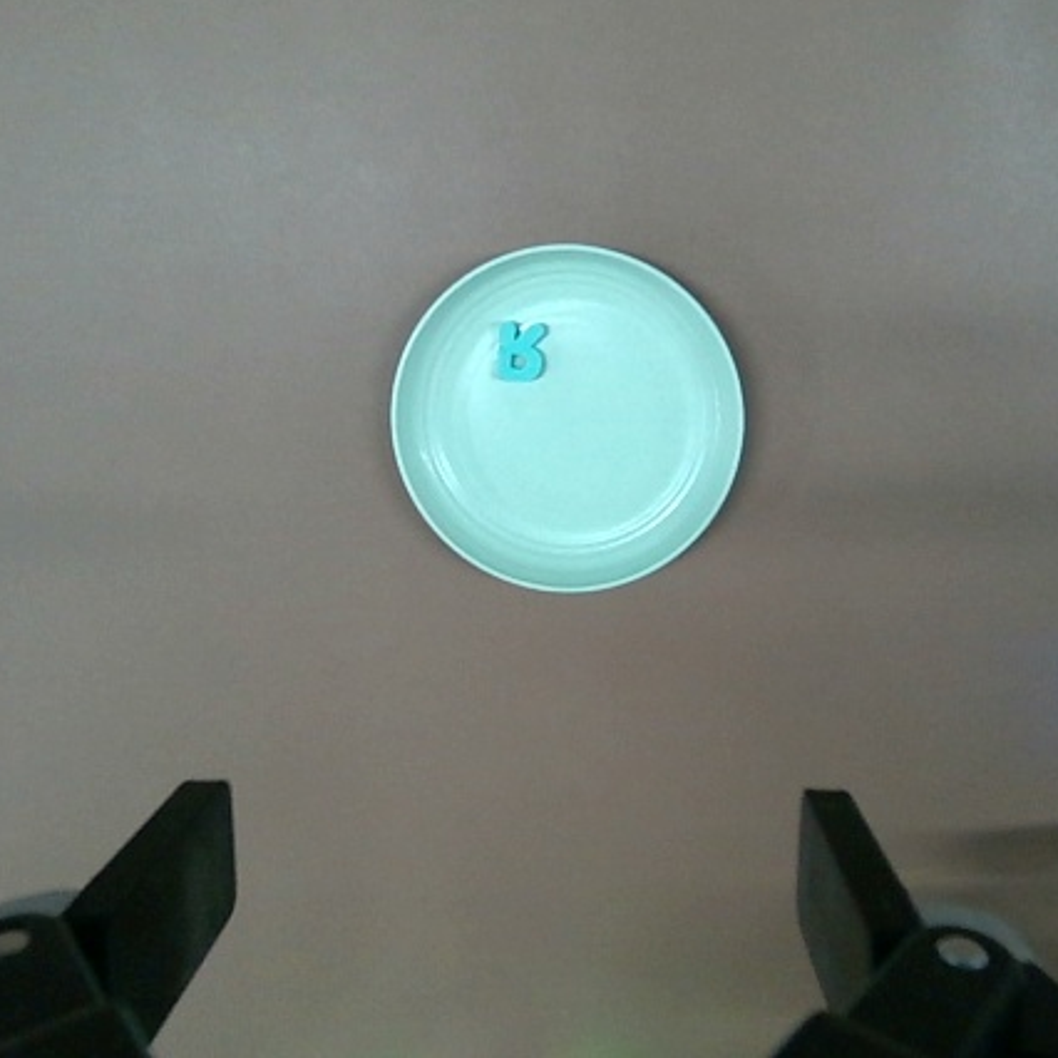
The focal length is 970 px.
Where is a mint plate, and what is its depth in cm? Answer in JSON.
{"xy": [622, 485], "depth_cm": 57.2}
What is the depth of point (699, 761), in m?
0.619
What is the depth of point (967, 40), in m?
0.518
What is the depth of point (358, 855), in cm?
64.6
